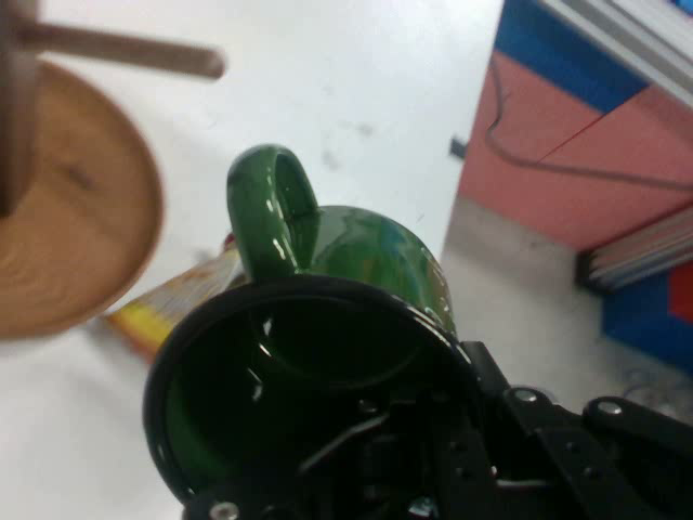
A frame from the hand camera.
distance from camera to the spot at pixel column 549, row 268? I need it in m. Roughly is fine. Use a full sentence.
Answer: Looking through the camera, the spot at pixel column 549, row 268 is about 1.3 m away.
Looking at this photo, what's the depth of the spot at pixel column 280, row 111? I need it in m. Roughly is fine. Use a full sentence.
Answer: In this image, the depth of the spot at pixel column 280, row 111 is roughly 0.4 m.
which one closer to camera, the spot at pixel column 624, row 335 or the spot at pixel column 499, row 146? Use a full sentence.
Answer: Comparing the spot at pixel column 624, row 335 and the spot at pixel column 499, row 146, the smaller distance from the camera belongs to the spot at pixel column 499, row 146.
Give me the depth of the spot at pixel column 81, row 134. I need it in m. Roughly is fine. Use a full sentence.
Answer: The range from the camera to the spot at pixel column 81, row 134 is 0.3 m.
depth of the spot at pixel column 562, row 259
I need it in m. Roughly is fine. Use a full sentence.
Answer: Relative to the camera, the spot at pixel column 562, row 259 sits at a depth of 1.3 m.
For the log: distance between the spot at pixel column 499, row 146 and the spot at pixel column 624, row 335? I need it in m. Roughly is fine. Reply in plain English.
Answer: Straight-line distance, the spot at pixel column 499, row 146 to the spot at pixel column 624, row 335: 0.5 m.
I want to know how far the spot at pixel column 661, row 386 is from the camera. I need it in m. Roughly is fine. Use a full sentence.
Answer: Judging by eye, the spot at pixel column 661, row 386 is 1.3 m from the camera.
